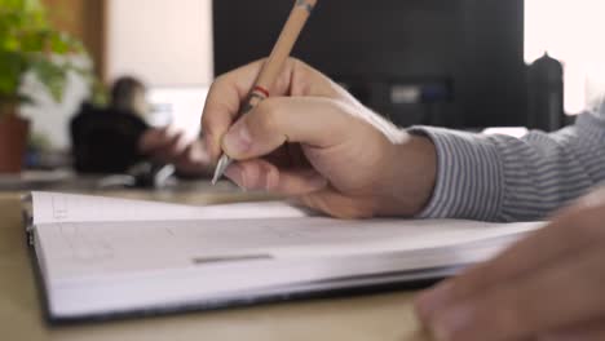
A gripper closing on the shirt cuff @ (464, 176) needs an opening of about 0.064 m.
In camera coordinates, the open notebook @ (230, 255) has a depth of 0.504 m.
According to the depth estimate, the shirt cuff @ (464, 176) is 0.686 m from the camera.
